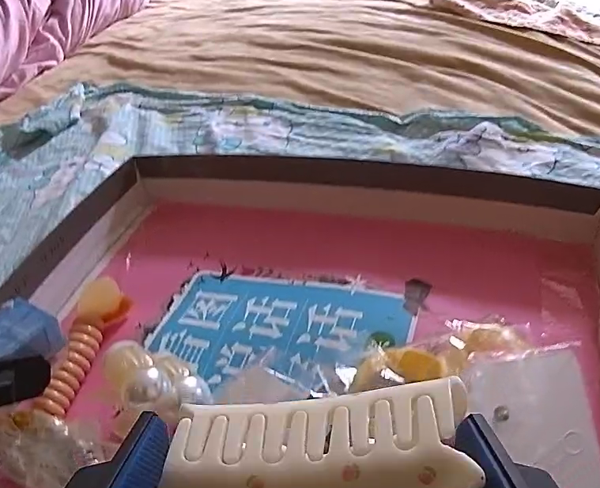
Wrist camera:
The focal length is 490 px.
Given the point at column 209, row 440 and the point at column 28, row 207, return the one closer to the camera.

The point at column 209, row 440.

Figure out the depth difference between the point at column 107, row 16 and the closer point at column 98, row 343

74.3 centimetres.

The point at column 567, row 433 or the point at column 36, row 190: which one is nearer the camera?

The point at column 567, row 433.

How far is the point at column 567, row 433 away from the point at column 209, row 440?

9.9 centimetres.

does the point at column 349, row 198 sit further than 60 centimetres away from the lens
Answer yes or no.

No.

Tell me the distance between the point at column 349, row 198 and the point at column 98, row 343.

15.9 centimetres.

